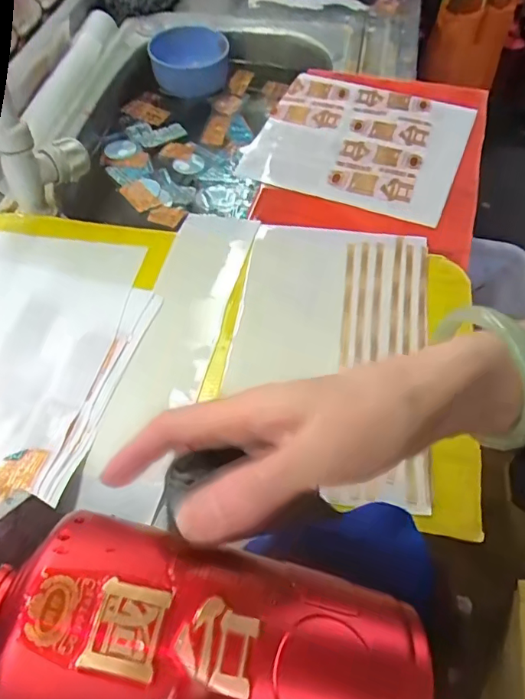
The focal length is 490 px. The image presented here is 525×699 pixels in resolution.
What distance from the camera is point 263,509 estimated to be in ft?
0.625

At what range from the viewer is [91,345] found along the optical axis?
0.416 meters

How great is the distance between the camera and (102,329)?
0.424m

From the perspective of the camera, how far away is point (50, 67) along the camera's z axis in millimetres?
639

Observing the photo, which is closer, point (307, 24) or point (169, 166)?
point (169, 166)

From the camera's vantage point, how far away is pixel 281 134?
55.3 centimetres

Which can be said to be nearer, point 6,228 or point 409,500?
point 409,500

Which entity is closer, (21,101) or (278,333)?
(278,333)

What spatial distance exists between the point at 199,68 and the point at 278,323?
469mm

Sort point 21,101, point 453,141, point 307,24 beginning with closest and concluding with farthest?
point 453,141, point 21,101, point 307,24

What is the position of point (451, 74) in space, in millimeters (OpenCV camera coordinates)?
(419, -609, 1092)

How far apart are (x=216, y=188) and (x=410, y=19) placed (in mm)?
402

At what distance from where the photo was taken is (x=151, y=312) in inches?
16.79

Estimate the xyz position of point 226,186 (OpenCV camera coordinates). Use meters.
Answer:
(-0.044, -0.198, 0.602)

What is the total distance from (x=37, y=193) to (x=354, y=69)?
424mm

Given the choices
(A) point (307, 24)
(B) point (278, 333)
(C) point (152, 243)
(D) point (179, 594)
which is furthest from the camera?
(A) point (307, 24)

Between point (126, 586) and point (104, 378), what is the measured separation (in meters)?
0.231

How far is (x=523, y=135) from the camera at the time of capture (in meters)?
1.753

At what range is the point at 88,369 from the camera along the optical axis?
0.403 metres

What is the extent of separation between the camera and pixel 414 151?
0.532 metres

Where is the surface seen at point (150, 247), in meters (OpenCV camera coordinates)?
(-0.105, -0.096, 0.463)

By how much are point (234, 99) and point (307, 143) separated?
0.711 feet

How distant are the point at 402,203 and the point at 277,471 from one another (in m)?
0.374
